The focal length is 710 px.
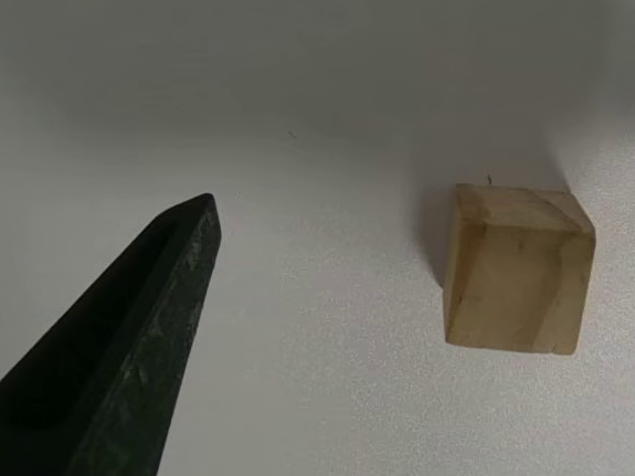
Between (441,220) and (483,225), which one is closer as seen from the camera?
(483,225)

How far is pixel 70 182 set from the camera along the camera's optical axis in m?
0.160

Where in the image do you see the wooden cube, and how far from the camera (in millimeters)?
(519, 268), 126 millimeters

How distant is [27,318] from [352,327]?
75 millimetres

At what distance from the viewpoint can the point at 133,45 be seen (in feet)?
0.483

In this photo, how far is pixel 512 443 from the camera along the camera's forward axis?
0.168 meters

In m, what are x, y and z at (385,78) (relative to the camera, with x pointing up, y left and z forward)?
(0.032, -0.014, 0.142)

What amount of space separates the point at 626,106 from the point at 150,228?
0.094 metres

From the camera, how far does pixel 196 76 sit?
14.7 cm

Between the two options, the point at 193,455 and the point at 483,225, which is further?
the point at 193,455

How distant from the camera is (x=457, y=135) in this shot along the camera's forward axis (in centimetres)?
14.4

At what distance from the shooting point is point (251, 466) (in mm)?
181

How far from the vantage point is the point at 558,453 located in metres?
0.168

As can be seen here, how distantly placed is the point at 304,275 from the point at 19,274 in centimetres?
6.4

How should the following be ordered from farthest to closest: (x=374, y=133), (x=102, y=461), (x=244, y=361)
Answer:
1. (x=244, y=361)
2. (x=374, y=133)
3. (x=102, y=461)

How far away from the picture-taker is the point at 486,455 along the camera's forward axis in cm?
17.0

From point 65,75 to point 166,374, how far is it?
0.256 ft

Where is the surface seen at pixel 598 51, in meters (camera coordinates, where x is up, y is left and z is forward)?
(0.037, -0.055, 0.134)
